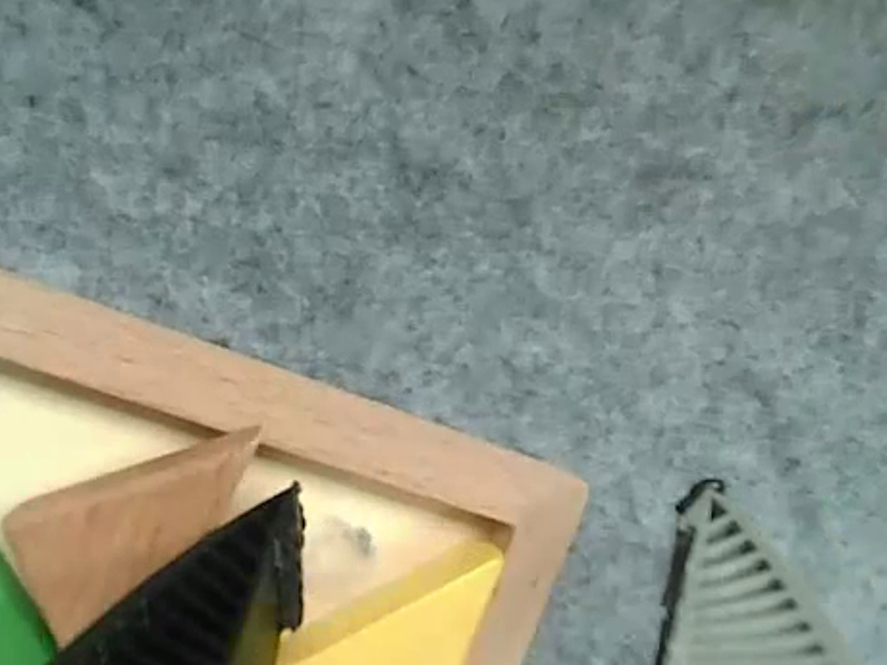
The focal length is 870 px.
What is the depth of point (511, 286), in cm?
13.0
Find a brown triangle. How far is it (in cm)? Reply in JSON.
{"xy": [110, 525], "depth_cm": 11.1}
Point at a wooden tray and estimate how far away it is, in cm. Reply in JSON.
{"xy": [313, 430], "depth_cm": 11.7}
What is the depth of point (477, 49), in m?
0.124
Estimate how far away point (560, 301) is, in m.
0.132
